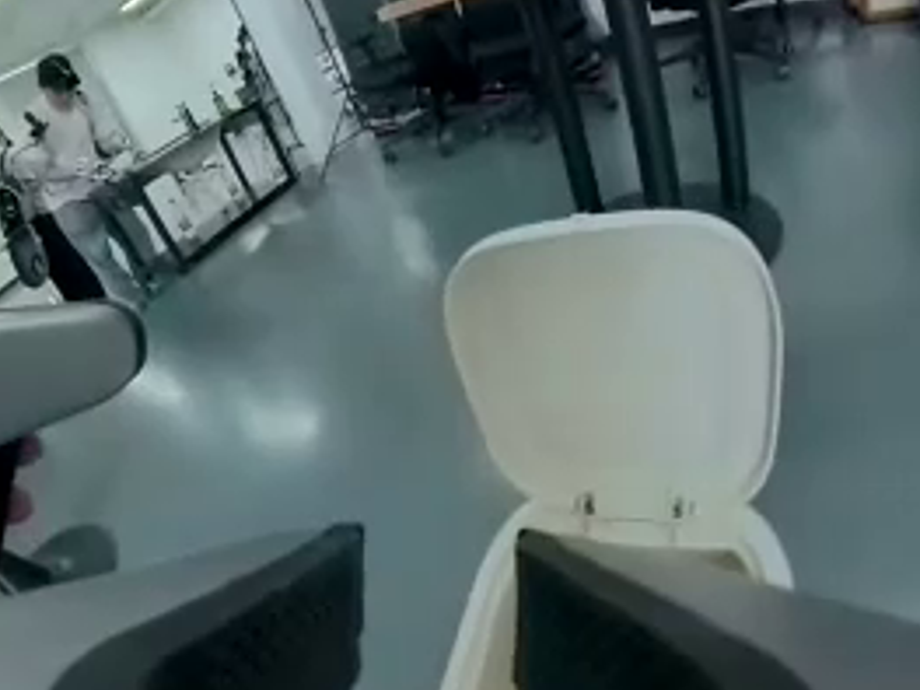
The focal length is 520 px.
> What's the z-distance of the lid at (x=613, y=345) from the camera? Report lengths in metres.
approximately 0.29 metres
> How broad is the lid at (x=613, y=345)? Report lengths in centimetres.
approximately 19 centimetres
